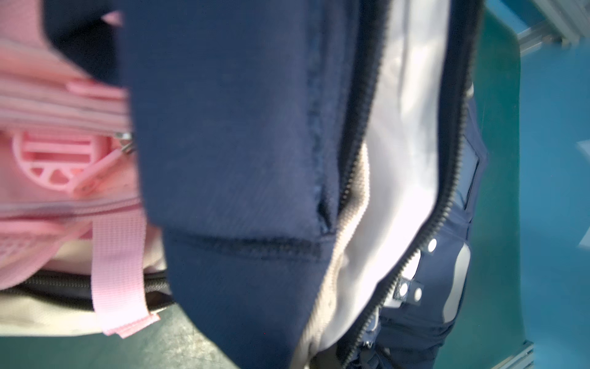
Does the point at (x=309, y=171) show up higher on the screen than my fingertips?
yes
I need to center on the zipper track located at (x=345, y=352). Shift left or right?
right
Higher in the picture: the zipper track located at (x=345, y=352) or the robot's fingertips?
the robot's fingertips
